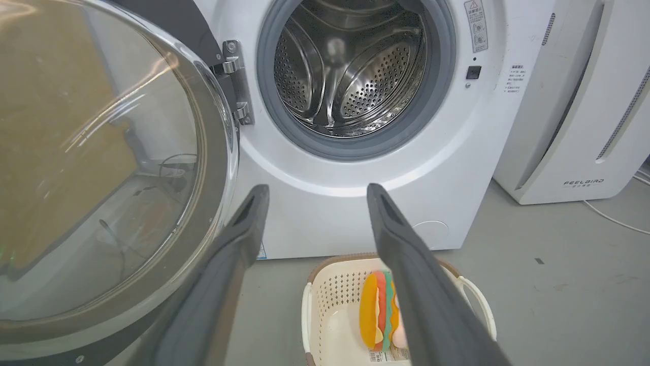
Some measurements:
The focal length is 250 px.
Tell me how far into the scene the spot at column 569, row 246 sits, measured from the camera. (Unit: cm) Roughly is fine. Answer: 68 centimetres
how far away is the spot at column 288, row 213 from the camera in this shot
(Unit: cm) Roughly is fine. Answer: 58 centimetres
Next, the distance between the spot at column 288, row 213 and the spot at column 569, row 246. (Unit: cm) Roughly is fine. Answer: 82 centimetres
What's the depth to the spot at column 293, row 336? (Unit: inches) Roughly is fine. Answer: 21 inches
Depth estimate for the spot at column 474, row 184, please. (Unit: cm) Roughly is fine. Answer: 54 centimetres
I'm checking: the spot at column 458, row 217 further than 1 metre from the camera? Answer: No
